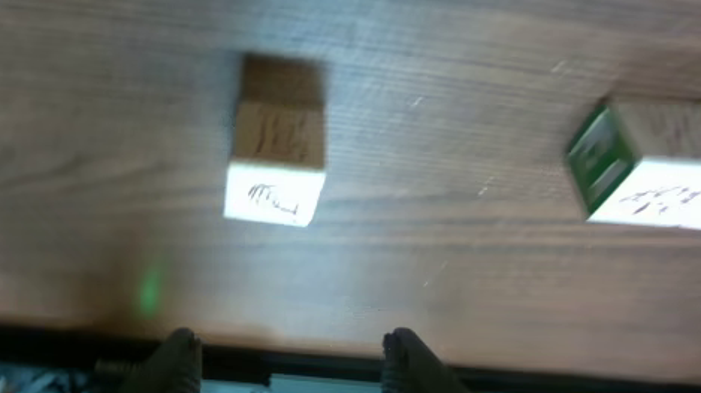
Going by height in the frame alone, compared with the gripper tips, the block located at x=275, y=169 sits higher.
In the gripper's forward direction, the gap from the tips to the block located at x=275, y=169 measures 6.6 cm.
